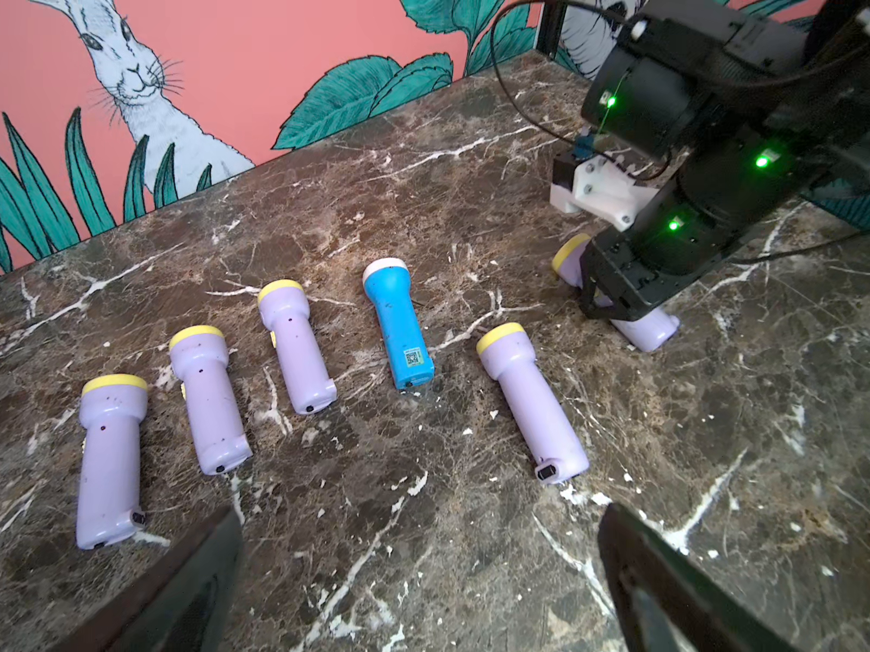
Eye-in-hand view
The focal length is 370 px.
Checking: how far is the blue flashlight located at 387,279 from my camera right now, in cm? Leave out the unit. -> 35.2
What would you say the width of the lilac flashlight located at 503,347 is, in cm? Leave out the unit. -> 3.5
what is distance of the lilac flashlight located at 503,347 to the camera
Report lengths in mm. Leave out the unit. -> 310
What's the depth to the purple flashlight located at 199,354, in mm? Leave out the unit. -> 323
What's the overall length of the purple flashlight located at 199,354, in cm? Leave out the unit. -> 12.5
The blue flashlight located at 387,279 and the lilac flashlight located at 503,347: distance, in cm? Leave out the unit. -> 12.4
